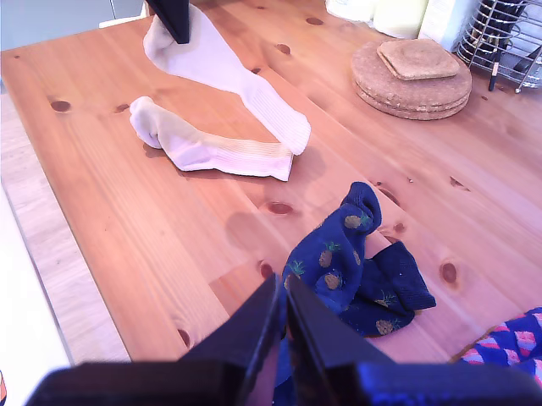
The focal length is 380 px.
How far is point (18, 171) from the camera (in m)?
0.457
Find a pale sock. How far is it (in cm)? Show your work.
Position in the image: (195, 150)
Edges: (131, 121), (288, 177)
Size in the image = √((288 − 131)² + (177 − 121)²) = 167 px
True size ≈ 19.4 cm
Depth = focal length × true size ÷ size in the image = 380 × 19.4 ÷ 167 = 44.1 cm
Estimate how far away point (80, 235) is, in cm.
40.1
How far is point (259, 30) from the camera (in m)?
0.720
